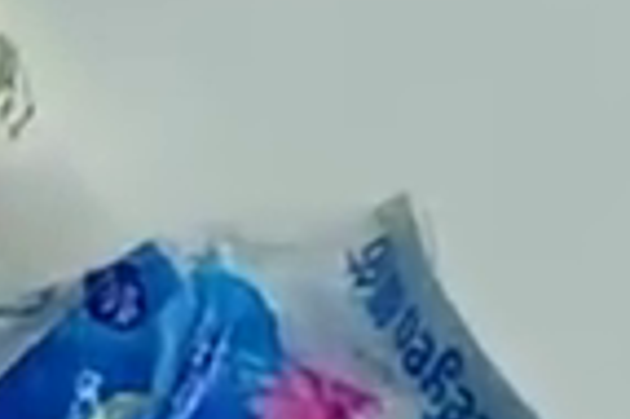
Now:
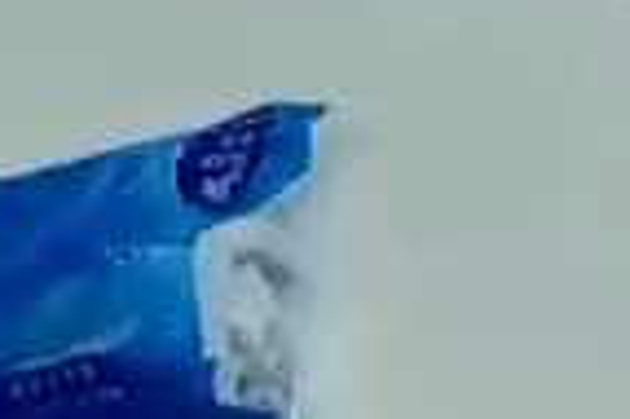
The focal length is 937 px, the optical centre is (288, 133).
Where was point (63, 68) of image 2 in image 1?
[476, 111]
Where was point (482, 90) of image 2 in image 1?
out of view
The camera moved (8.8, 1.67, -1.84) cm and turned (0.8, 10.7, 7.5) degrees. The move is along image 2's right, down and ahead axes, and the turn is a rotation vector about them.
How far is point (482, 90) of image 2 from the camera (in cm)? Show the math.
In image 1: out of view, so can't triangulate
Estimated depth ≈ 32.1 cm
